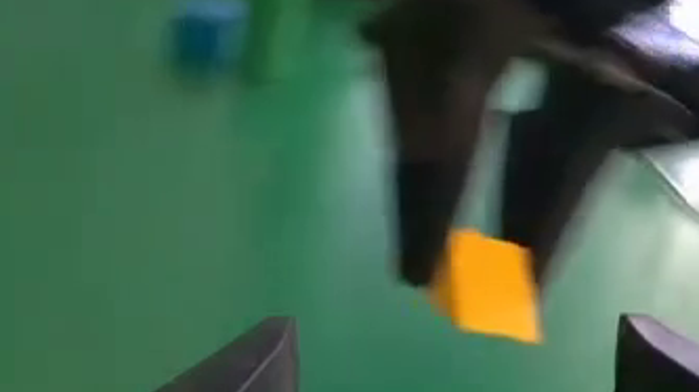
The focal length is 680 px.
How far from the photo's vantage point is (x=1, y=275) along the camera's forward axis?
0.819 ft

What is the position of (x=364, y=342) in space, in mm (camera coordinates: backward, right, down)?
(-262, 6, 57)

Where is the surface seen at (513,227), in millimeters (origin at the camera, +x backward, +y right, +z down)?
(-206, 51, 10)

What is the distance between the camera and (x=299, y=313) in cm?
26.7

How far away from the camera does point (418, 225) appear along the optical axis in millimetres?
177

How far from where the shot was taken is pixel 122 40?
0.40 meters

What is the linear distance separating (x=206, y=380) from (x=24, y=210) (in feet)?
0.74

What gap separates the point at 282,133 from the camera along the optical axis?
364mm

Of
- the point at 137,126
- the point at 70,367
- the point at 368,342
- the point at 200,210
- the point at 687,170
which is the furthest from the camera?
the point at 687,170

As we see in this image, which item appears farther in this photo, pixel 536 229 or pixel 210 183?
pixel 210 183

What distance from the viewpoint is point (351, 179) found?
1.134 ft

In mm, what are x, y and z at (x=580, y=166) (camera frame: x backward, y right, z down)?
(-196, 68, -9)

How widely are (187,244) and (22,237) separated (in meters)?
0.06

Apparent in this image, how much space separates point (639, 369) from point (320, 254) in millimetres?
214

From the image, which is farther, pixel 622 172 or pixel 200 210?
pixel 622 172

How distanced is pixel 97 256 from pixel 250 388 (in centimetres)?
20.5

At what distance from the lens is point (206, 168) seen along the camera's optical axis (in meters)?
0.33

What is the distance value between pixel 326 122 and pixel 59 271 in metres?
0.17

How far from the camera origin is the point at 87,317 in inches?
9.60

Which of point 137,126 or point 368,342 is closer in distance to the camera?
point 368,342

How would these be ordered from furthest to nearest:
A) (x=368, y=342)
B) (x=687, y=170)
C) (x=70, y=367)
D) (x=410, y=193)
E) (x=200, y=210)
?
(x=687, y=170) → (x=200, y=210) → (x=368, y=342) → (x=70, y=367) → (x=410, y=193)

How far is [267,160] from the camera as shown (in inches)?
13.46

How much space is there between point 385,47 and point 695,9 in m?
0.41
